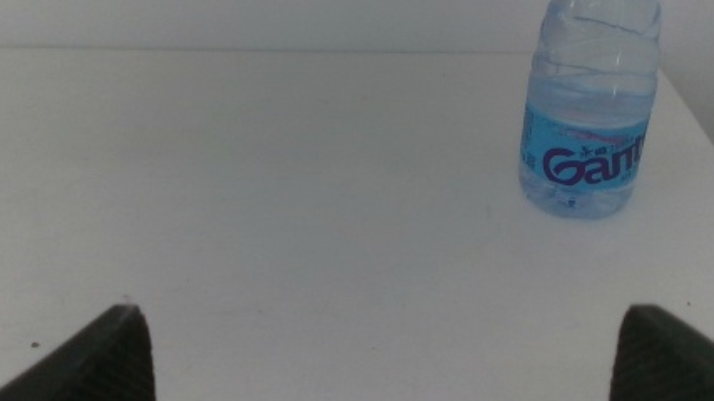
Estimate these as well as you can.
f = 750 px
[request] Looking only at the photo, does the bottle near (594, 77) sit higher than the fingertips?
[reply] Yes.
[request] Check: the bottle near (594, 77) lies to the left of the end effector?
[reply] no
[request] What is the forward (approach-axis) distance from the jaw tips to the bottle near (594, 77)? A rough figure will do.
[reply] Looks like 11 in.
